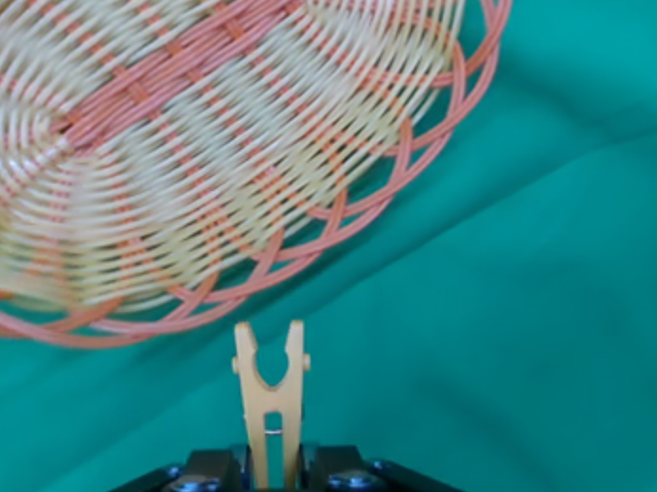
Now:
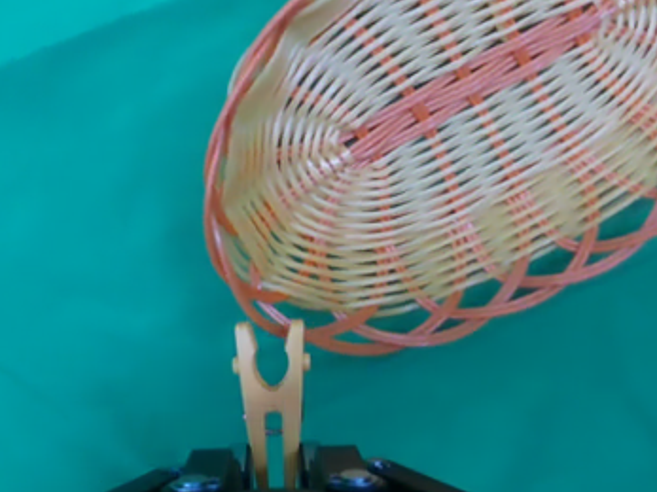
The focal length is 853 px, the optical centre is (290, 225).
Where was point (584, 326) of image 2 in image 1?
[380, 320]
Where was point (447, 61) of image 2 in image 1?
[154, 37]
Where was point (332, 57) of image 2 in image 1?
[22, 38]
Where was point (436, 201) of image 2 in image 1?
[178, 187]
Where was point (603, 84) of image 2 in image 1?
[324, 51]
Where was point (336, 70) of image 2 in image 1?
[29, 52]
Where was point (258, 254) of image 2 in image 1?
out of view
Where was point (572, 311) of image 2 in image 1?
[363, 304]
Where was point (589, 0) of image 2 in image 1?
out of view
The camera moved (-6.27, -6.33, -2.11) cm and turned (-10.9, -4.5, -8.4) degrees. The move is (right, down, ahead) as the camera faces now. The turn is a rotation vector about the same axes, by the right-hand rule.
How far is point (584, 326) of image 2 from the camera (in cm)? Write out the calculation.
Same point in image 1: (380, 320)
Lens distortion: small
Without the rotation = (380, 320) rotated by (10.9, 4.5, 8.4) degrees = (445, 175)
Shift in y = 175 − 326 = -151 px
Pixels from centre = 175 − 225 = -50 px
Depth = (focal length × move down − pixels from centre × move ahead) ÷ shift = (853 × (-6.33) − (-50) × (-2.11)) ÷ (-151) = (-5399.49 − 105.5) ÷ (-151) = -5504.99 ÷ (-151) = 36.5 cm
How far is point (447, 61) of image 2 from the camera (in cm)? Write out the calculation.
Same point in image 1: (154, 37)
Lens distortion: small
Without the rotation = (154, 37) rotated by (10.9, 4.5, 8.4) degrees = (258, -154)
Shift in y = -154 − 61 = -215 px
Pixels from centre = -154 − 225 = -379 px
Depth = (focal length × move down − pixels from centre × move ahead) ÷ shift = (853 × (-6.33) − (-379) × (-2.11)) ÷ (-215) = (-5399.49 − 799.69) ÷ (-215) = -6199.18 ÷ (-215) = 28.8 cm
